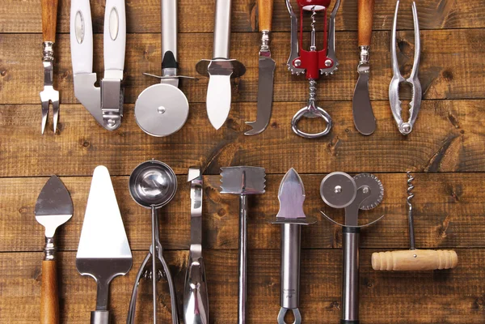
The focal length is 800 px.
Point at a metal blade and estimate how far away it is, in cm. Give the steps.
Pixel: (103, 222)
Edges: (100, 166), (104, 257)
Span in pixels = √((104 - 100)² + (257 - 166)²) = 91 px
True span ≈ 11.1 cm
Depth = focal length · true span / span in pixels = 800 · 11.1 / 91 = 97.6 cm
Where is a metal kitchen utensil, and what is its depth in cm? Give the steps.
Pixel: (413, 253)
Edges: (407, 172), (423, 270)
Span in pixels = √((423 - 407)² + (270 - 172)²) = 99 px
True span ≈ 11.5 cm
Depth = focal length · true span / span in pixels = 800 · 11.5 / 99 = 92.9 cm
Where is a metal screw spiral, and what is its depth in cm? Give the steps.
Pixel: (411, 210)
Edges: (408, 171), (411, 249)
Span in pixels = √((411 - 408)² + (249 - 171)²) = 78 px
True span ≈ 9.5 cm
Depth = focal length · true span / span in pixels = 800 · 9.5 / 78 = 97.4 cm
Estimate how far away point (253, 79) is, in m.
0.990
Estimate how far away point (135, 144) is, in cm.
98.5
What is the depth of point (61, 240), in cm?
97.2
